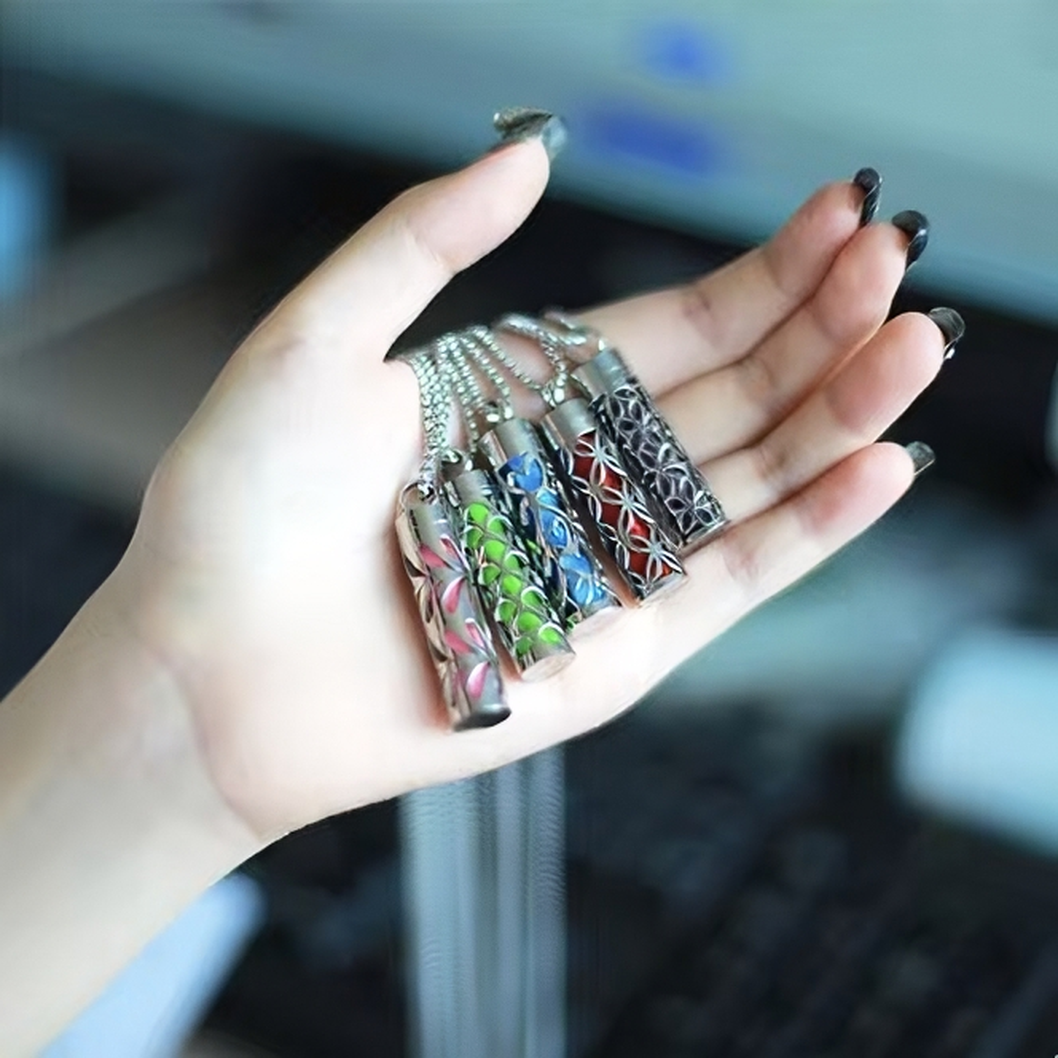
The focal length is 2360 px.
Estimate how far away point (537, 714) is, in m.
0.455
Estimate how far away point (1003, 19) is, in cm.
45.2
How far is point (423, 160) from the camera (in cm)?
56.0
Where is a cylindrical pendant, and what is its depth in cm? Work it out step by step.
Location: (451, 614)
Opposite edges: (410, 489), (486, 725)
Size in pixels = √((486 − 410)² + (725 − 489)²) = 248 px
Physical size ≈ 4.6 cm
Depth = focal length × physical size ÷ size in pixels = 2360 × 4.6 ÷ 248 = 43.8 cm
